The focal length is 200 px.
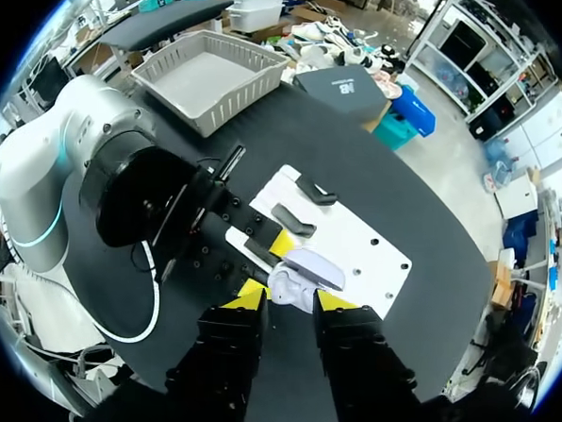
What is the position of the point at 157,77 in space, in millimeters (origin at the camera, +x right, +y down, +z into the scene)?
(-352, -375, 387)

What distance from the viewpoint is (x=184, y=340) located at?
25.0cm

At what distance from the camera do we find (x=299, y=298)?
130mm

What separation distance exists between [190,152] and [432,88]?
10.073 feet

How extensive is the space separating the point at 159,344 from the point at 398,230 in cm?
48.3

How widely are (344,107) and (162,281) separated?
0.661m

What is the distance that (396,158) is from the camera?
372 millimetres

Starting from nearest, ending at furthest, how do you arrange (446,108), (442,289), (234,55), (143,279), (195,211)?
(195,211) → (143,279) → (442,289) → (234,55) → (446,108)

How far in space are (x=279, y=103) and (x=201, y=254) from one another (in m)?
0.363

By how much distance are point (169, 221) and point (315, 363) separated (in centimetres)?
30.8

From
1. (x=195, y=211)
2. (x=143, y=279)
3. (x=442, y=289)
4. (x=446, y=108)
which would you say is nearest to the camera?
(x=195, y=211)

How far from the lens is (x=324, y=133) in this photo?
370mm

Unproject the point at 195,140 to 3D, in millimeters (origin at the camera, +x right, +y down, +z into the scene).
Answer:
(-167, -138, 345)

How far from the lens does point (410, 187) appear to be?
13.97 inches

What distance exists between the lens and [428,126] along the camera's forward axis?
3.000 feet

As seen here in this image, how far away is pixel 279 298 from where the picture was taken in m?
0.126

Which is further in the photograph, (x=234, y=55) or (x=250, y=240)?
(x=234, y=55)

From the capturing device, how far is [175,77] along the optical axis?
398 mm

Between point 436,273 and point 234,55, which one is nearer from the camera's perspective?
point 436,273

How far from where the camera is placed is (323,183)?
338 mm

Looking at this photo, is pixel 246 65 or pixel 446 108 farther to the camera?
pixel 446 108

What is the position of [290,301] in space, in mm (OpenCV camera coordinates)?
(6, 63, 127)

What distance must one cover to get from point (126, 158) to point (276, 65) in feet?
1.190
